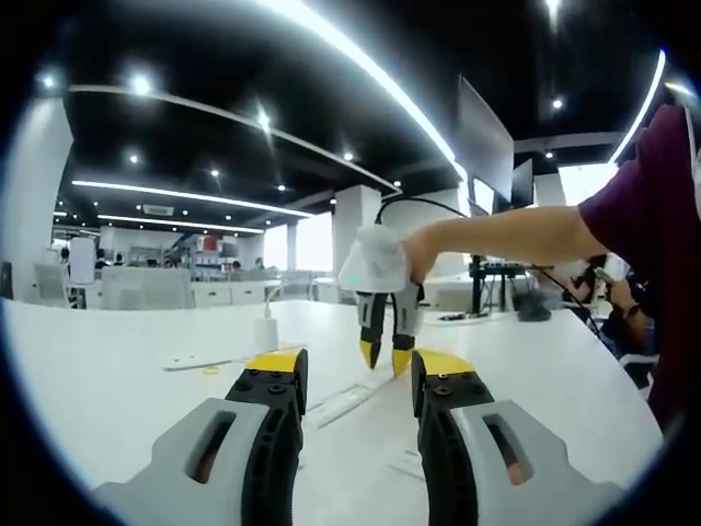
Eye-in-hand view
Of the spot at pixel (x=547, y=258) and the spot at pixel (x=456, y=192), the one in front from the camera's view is the spot at pixel (x=547, y=258).
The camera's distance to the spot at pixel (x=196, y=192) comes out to 403.4 cm.
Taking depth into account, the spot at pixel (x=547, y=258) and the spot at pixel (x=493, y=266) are 55.6 cm apart.
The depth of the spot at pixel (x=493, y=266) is 72.0 cm.
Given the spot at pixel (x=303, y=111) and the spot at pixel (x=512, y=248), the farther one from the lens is the spot at pixel (x=303, y=111).
